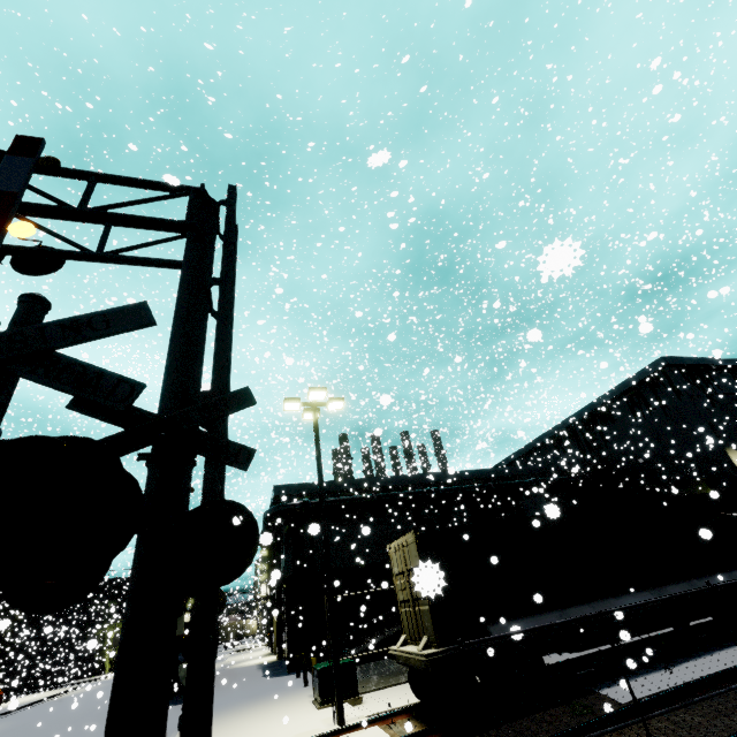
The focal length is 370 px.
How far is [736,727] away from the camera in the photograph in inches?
238

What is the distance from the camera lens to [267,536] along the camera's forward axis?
3518mm

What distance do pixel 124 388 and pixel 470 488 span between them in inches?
1173

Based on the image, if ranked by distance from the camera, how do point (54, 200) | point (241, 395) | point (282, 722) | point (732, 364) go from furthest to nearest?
point (732, 364) → point (282, 722) → point (54, 200) → point (241, 395)

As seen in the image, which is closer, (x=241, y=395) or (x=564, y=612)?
(x=241, y=395)

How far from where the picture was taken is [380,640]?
2053 cm

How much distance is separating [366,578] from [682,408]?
27429 millimetres

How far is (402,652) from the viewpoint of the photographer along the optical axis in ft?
31.9

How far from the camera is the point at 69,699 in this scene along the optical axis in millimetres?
31219

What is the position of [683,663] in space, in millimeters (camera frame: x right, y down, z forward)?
(8280, 7765, 9688)

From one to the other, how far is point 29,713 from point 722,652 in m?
42.3

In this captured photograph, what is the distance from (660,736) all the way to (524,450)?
41.1m

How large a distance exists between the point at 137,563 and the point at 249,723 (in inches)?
508

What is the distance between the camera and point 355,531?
2675cm

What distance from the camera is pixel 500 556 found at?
1034 cm

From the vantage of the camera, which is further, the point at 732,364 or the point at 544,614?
the point at 732,364

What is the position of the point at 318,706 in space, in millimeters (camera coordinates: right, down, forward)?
(-1644, 11092, 12094)

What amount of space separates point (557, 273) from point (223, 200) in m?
6.20

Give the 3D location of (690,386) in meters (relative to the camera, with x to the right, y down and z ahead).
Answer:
(26.33, 1.46, 30.14)

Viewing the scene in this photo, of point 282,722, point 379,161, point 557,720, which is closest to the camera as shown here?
point 379,161

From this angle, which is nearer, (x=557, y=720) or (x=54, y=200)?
(x=54, y=200)

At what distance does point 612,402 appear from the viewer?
34844 mm

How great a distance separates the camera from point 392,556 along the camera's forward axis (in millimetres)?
11812
